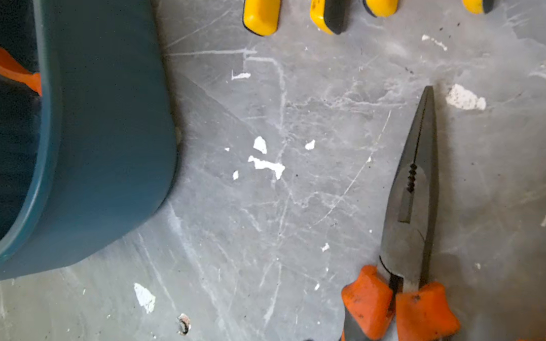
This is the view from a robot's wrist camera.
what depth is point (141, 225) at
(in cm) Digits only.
23.6
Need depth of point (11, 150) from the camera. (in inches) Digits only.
11.7
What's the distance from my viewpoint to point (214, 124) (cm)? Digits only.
20.2
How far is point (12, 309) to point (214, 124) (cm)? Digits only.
24.1
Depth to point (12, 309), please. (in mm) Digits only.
331
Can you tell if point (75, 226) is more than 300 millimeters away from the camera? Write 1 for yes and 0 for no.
0
